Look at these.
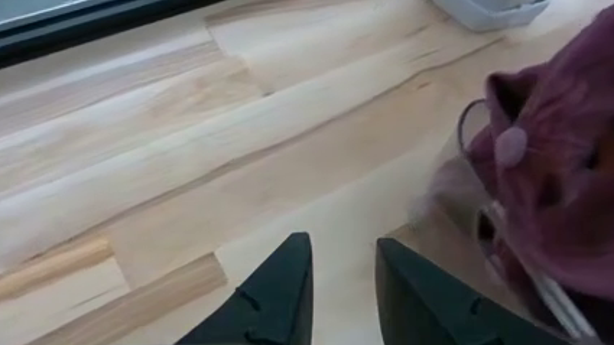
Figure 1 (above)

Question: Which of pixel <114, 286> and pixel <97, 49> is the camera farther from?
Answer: I think pixel <97, 49>.

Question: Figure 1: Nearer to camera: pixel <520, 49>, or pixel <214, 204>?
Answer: Pixel <214, 204> sits closer.

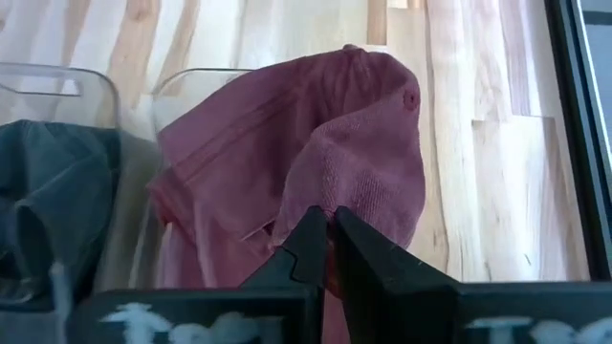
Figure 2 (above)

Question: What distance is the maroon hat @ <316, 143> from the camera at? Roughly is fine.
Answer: Somewhere near 14 centimeters.

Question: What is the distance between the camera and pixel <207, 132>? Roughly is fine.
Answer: Its depth is about 20 centimeters.

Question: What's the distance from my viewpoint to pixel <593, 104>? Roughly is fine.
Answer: 31 centimeters or so.

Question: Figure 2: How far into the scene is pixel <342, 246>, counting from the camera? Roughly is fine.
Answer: Around 9 centimeters.

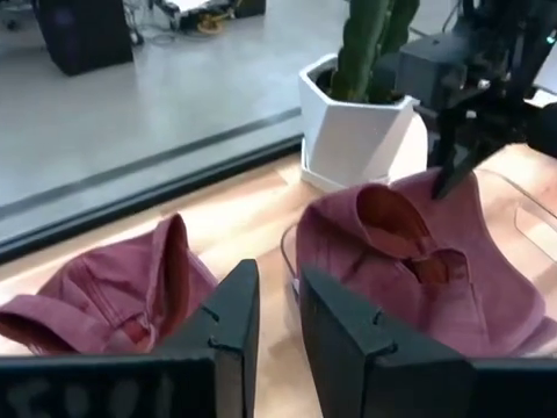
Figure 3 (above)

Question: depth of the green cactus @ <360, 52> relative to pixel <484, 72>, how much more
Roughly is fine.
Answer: 15 centimeters farther.

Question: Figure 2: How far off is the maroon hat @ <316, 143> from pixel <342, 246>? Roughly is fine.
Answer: Looks like 6 centimeters.

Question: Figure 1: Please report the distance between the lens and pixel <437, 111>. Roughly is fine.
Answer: 37 centimeters.

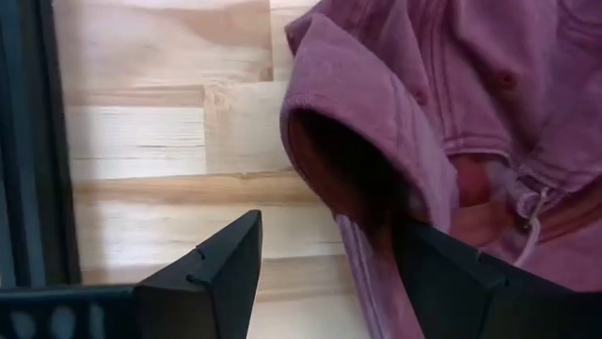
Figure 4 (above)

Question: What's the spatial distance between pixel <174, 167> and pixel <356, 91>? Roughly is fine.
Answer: approx 10 centimeters

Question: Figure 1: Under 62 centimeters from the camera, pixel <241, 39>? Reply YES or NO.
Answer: YES

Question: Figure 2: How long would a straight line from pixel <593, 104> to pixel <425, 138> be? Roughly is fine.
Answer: Best guess: 17 centimeters.

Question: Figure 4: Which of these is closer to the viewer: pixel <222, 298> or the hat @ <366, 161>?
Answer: Looks like pixel <222, 298>.

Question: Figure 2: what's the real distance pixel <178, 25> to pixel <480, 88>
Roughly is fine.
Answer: 35 centimeters or so.

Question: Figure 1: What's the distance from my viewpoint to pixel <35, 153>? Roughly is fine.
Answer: 30 centimeters, roughly.

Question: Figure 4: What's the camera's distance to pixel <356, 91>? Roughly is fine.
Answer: About 9 centimeters.

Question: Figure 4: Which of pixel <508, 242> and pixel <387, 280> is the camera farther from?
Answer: Pixel <508, 242> is further.

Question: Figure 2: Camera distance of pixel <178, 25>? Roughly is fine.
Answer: Its depth is about 36 centimeters.

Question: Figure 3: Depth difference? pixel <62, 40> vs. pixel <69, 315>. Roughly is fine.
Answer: 199 centimeters behind.

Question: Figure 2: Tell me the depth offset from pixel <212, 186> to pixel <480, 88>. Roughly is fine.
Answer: 13 centimeters behind.

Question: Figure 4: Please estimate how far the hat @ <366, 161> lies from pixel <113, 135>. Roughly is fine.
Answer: Looks like 12 centimeters.

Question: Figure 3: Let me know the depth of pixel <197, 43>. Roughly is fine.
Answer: About 291 centimeters.

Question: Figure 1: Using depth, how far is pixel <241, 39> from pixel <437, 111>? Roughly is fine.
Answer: Roughly 16 centimeters.

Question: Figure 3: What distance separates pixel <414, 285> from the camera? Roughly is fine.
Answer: The camera is 34 centimeters from pixel <414, 285>.

